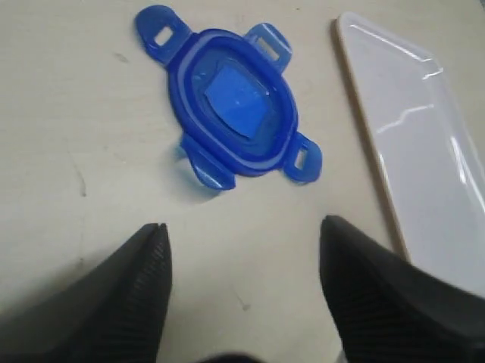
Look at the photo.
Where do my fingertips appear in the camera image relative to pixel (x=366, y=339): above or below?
Above.
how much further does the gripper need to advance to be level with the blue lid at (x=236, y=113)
0.103 meters.
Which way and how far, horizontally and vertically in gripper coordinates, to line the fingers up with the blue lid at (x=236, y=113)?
Left: 0.005 meters, then up: 0.025 meters.
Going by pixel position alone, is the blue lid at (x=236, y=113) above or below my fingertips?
Above.
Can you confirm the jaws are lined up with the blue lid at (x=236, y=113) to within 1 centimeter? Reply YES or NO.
NO.
